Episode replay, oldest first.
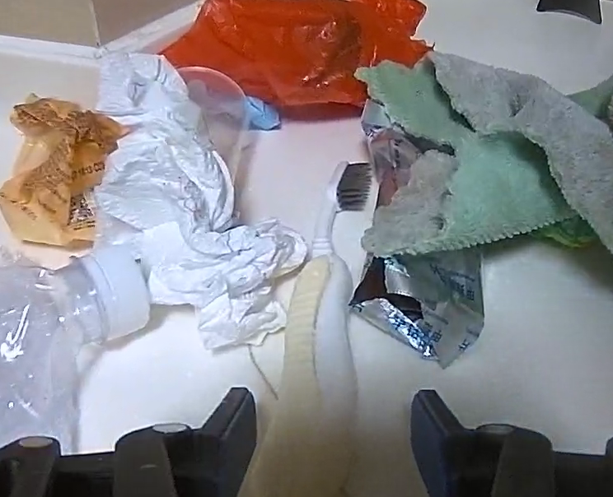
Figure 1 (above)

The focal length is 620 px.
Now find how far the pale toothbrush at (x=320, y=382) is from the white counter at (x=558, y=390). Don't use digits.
eight centimetres
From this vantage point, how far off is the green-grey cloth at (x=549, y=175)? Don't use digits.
twenty centimetres
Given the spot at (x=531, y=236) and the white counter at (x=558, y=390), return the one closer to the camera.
the white counter at (x=558, y=390)
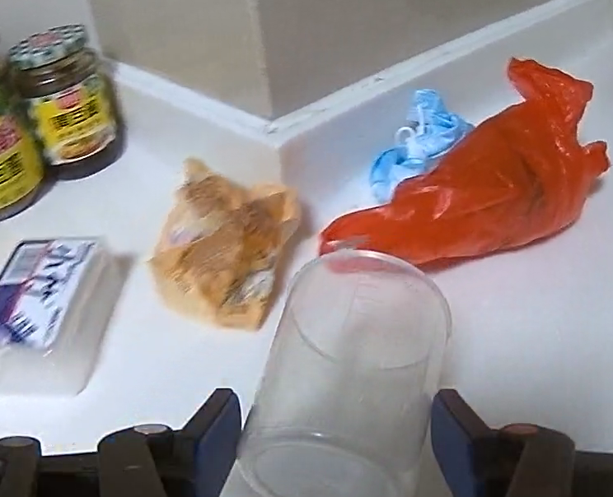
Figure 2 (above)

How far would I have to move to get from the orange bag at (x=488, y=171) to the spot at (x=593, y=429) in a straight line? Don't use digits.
thirteen centimetres
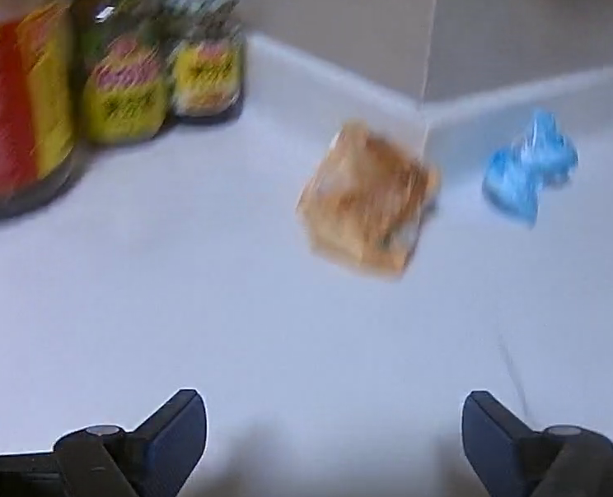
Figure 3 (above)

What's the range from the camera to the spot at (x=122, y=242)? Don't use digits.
thirty-three centimetres
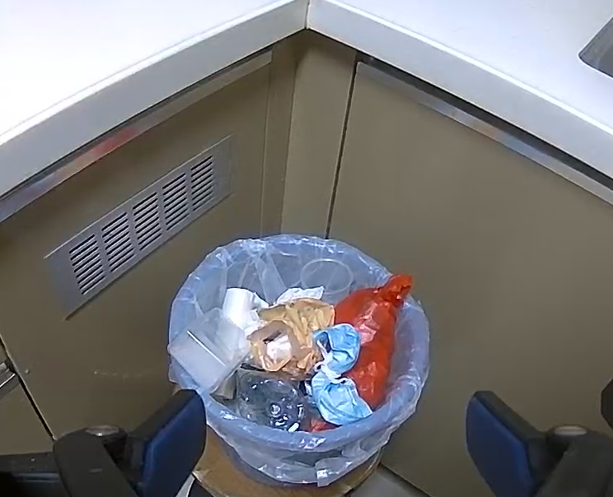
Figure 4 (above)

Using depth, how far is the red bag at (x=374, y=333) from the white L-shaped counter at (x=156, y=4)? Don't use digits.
thirty-six centimetres
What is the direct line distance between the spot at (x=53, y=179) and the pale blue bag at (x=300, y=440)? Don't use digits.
twenty-nine centimetres
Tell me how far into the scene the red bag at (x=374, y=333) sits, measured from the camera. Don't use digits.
fifty-six centimetres
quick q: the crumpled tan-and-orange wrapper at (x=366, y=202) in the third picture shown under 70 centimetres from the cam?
yes
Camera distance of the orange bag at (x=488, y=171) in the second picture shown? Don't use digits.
twenty-eight centimetres
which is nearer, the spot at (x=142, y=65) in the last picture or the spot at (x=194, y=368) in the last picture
the spot at (x=142, y=65) in the last picture
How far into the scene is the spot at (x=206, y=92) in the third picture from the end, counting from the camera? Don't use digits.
thirty-six centimetres
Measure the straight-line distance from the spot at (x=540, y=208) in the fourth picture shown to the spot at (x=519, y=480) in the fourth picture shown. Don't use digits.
forty-seven centimetres
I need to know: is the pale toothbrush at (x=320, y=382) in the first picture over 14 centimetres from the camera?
yes
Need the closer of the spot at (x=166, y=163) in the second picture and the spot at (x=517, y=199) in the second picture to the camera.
the spot at (x=517, y=199) in the second picture
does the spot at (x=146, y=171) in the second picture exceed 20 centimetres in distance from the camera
yes
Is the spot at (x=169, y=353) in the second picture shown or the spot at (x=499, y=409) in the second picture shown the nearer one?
the spot at (x=499, y=409) in the second picture shown
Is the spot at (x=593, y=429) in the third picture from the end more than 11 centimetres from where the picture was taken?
yes
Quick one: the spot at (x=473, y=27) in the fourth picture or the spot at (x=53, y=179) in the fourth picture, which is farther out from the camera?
the spot at (x=473, y=27) in the fourth picture
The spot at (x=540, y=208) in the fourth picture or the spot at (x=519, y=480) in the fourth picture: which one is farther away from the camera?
the spot at (x=540, y=208) in the fourth picture
